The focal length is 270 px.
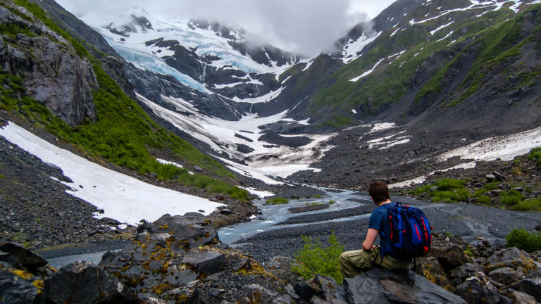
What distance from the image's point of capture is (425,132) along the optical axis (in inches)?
2648

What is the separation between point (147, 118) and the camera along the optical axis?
151ft

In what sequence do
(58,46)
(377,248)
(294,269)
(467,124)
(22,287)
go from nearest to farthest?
(22,287) < (377,248) < (294,269) < (58,46) < (467,124)

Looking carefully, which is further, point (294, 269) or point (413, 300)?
point (294, 269)

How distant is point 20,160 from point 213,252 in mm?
12430

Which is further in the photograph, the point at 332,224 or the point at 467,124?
the point at 467,124

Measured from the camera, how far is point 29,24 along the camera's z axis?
25406 mm

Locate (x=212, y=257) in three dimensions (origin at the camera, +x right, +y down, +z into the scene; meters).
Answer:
(-1.41, 2.56, 6.59)

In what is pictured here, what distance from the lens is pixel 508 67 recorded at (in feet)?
213

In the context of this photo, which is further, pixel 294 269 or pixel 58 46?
pixel 58 46

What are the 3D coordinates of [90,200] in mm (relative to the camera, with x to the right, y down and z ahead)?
(-9176, 2460, 13820)

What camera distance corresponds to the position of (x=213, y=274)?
20.6 ft

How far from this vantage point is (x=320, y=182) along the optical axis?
59.7 meters

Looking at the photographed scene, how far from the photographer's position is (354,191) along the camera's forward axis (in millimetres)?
43469

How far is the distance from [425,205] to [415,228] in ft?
78.7

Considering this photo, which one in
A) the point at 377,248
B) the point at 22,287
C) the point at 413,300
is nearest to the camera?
the point at 22,287

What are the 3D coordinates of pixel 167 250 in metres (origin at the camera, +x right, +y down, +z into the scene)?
(-2.68, 2.57, 7.04)

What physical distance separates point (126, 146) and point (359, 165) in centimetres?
5065

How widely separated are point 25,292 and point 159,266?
9.10ft

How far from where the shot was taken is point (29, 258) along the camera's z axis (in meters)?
4.70

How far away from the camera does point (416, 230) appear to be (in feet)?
15.1

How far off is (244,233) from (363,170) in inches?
1825

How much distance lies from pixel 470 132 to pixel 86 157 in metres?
61.6
